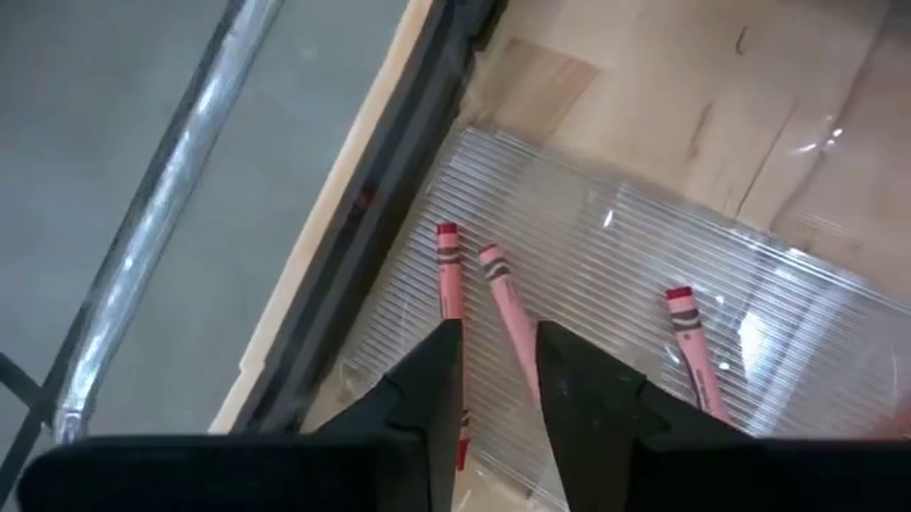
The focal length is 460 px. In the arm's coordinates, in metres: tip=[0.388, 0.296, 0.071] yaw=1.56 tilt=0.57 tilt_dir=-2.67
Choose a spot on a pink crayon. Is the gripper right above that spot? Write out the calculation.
Pink crayon: pixel (501, 307)
Where the gripper would land: (539, 337)
Gap right in the picture ≈ -0.014 m
Gap up in the picture ≈ 0.012 m
Picture right, in the arm's axes = (cos(yaw), sin(yaw)) = (cos(1.56), sin(1.56)) = (0.011, 1.000)
Picture up, in the arm's axes = (-sin(yaw), cos(yaw)) = (-1.000, 0.011)
Move = gap right × picture right + gap up × picture up = -0.014 × (0.011, 1.000) + 0.012 × (-1.000, 0.011) = (-0.012, -0.014) m
New position = tip + move = (0.388, 0.296) + (-0.012, -0.014) = (0.376, 0.282) m
Distance to move = √((-0.012)² + (-0.014)²) = 0.018 m
Lined up (within 0.02 m)? 0.018 < 0.02, so yes
